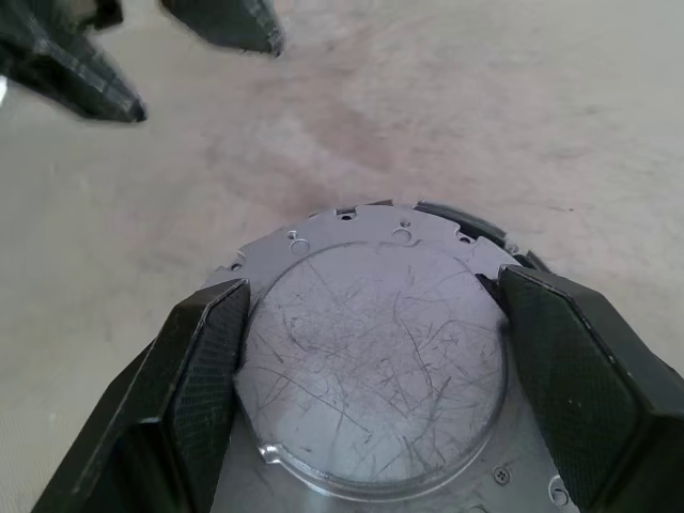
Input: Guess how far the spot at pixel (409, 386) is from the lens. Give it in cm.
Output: 8.4 centimetres
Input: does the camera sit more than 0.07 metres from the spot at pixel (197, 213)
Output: yes
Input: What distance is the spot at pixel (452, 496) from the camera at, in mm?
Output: 73 millimetres
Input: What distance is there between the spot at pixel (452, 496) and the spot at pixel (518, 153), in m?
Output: 0.151 metres
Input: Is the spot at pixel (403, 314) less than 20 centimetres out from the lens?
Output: yes
